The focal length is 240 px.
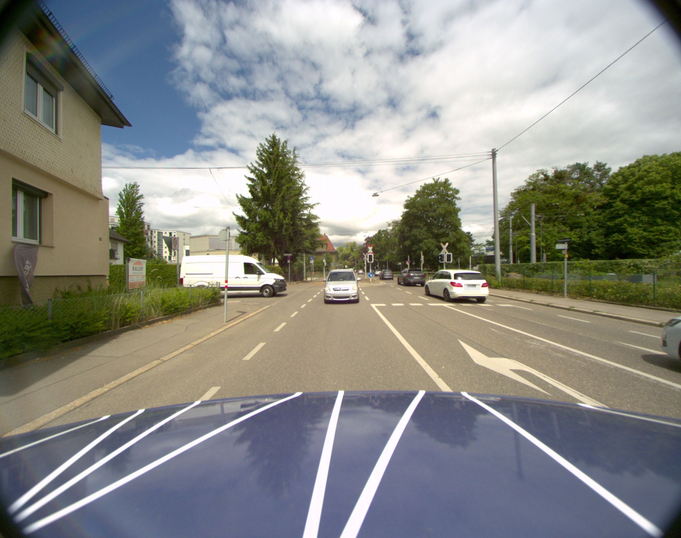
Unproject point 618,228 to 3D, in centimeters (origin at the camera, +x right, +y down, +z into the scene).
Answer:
(3849, -603, 3333)

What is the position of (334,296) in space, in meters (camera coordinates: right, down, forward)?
(-0.33, 1.10, 10.69)

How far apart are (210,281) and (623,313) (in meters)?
18.2

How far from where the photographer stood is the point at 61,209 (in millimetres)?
6601

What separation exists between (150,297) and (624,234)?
50.9 meters

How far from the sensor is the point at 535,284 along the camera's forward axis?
1426cm

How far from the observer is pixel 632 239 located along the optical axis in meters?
30.9

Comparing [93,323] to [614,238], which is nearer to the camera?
[93,323]

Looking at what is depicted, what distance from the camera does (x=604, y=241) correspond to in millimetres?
34801

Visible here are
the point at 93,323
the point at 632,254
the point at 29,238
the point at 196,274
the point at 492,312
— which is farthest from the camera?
the point at 632,254

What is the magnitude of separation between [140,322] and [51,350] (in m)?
1.97

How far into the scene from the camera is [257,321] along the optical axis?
823cm

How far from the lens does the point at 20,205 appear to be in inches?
225

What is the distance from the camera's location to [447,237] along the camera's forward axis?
39743mm

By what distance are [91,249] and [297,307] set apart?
7.34m

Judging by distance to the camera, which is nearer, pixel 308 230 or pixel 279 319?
pixel 279 319

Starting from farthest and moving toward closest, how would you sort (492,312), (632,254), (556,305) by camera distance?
(632,254) → (556,305) → (492,312)

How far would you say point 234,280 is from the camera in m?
13.8

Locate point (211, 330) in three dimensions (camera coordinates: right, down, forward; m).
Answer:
(-3.74, 1.67, 6.83)

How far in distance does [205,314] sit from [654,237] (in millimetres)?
49227

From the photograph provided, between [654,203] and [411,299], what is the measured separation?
41.2 metres

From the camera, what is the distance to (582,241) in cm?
3702

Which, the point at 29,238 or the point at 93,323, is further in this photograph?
the point at 29,238
